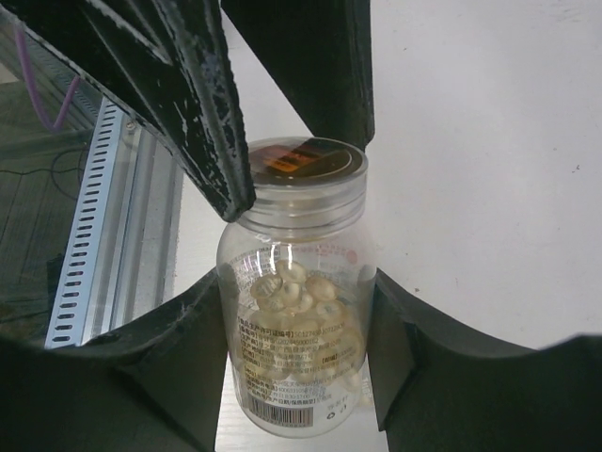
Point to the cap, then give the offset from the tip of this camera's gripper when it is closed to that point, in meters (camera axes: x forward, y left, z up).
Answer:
[306,169], offset (-0.055, -0.002, 0.033)

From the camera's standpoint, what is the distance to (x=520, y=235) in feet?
1.114

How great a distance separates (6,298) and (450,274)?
0.960m

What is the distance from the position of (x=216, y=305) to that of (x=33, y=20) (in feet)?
0.281

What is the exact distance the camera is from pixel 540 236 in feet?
1.106

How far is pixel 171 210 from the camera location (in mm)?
400

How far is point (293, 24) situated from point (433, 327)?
3.36 inches

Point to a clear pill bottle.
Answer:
[296, 378]

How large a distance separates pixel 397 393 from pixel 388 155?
32.8 centimetres

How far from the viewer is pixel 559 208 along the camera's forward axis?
34.6 cm

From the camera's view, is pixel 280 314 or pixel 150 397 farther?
pixel 280 314

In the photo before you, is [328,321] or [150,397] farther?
[328,321]

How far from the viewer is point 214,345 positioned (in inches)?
4.40

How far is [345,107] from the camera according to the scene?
0.101 metres

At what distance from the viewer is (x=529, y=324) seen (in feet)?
1.010

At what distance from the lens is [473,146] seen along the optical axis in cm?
38.5

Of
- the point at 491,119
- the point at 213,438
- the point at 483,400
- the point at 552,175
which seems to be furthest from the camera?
the point at 491,119

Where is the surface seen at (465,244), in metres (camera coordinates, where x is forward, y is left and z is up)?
(0.343, -0.153, -0.015)

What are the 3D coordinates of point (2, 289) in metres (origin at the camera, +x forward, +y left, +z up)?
(0.831, 0.689, -0.140)
